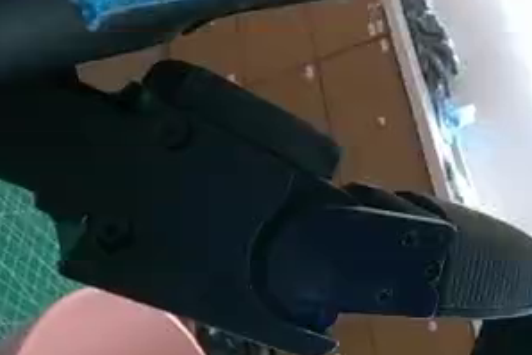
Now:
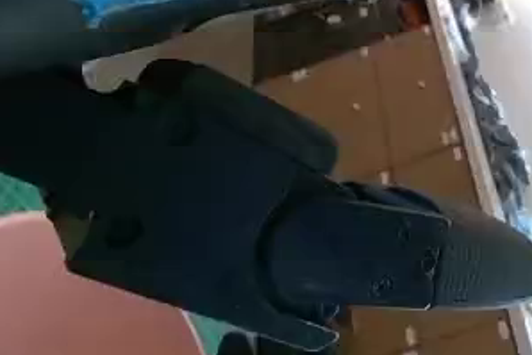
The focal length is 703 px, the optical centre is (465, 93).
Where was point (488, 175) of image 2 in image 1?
[416, 67]
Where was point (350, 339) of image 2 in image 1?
hidden
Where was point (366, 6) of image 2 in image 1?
out of view
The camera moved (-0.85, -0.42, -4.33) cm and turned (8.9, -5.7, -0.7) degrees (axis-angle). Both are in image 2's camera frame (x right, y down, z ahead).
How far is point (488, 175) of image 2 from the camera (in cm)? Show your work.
In image 1: (416, 67)
Lens distortion: small
Corrected for the turn = (416, 67) rotated by (-8.9, 5.7, 0.7) degrees = (486, 176)
Shift in x = 486 − 488 = -2 px, too small to triangulate
Depth ≈ 241.8 cm
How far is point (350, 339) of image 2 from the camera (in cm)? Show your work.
In image 1: hidden, so can't triangulate
Depth ≈ 205.8 cm
